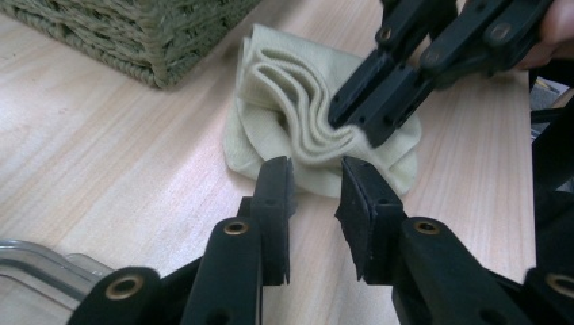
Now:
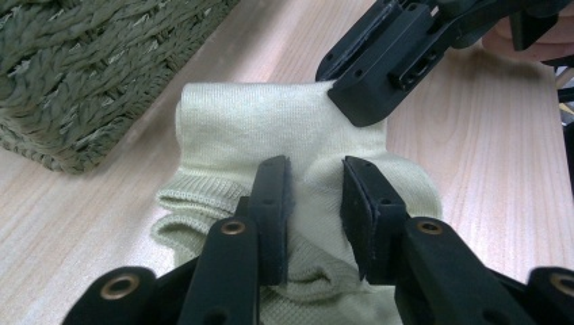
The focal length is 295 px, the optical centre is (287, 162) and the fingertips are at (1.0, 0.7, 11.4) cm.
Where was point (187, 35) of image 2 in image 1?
[239, 3]
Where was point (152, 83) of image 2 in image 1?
[214, 33]
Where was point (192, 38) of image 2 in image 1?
[242, 6]
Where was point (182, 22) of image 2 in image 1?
out of view
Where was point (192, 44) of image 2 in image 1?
[242, 11]
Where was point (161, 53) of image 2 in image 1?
[223, 11]
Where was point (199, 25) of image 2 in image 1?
out of view
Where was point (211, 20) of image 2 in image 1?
out of view
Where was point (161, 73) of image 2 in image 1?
[220, 28]
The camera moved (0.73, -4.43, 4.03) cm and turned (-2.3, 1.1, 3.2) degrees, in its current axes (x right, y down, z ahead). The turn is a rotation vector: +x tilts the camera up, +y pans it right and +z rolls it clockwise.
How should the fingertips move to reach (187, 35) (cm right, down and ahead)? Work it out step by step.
Same point in image 1: (239, 3)
Lens distortion: small
Without the rotation = (239, 3) rotated by (2.3, -1.1, -3.2) degrees = (223, -10)
Parallax in y = -10 − 35 = -45 px
Pixels from centre = -10 − 162 = -172 px
Depth = (focal length × move down − pixels from centre × move ahead) ÷ parallax = (295 × (-4.43) − (-172) × 4.03) ÷ (-45) = (-1306.85 − (-693.16)) ÷ (-45) = -613.69 ÷ (-45) = 13.6 cm
Right of the camera = (x − centre x) × depth ÷ focal length = (187 − 287) × 13.6 ÷ 295 = -4.6 cm
Down from the camera = (y − centre y) × depth ÷ focal length = (35 − 162) × 13.6 ÷ 295 = -5.9 cm
From the fingertips = (right, down, depth) − fingertips = (-4.6, -5.9, 13.6) − (1.0, 0.7, 11.4) = (-5.6, -6.6, 2.2) cm
Would closing now pinch that exact spot? no
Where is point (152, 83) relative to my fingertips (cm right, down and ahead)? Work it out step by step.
Same point in image 1: (214, 33)
Lens distortion: small
Without the rotation = (214, 33) rotated by (2.3, -1.1, -3.2) degrees = (199, 22)
Parallax in y = 22 − 83 = -61 px
Pixels from centre = 22 − 162 = -140 px
Depth = (focal length × move down − pixels from centre × move ahead) ÷ parallax = (295 × (-4.43) − (-140) × 4.03) ÷ (-61) = (-1306.85 − (-564.2)) ÷ (-61) = -742.65 ÷ (-61) = 12.2 cm
Right of the camera = (x − centre x) × depth ÷ focal length = (152 − 287) × 12.2 ÷ 295 = -5.6 cm
Down from the camera = (y − centre y) × depth ÷ focal length = (83 − 162) × 12.2 ÷ 295 = -3.3 cm
From the fingertips = (right, down, depth) − fingertips = (-5.6, -3.3, 12.2) − (1.0, 0.7, 11.4) = (-6.6, -4.0, 0.8) cm
Would closing now pinch that exact spot? no
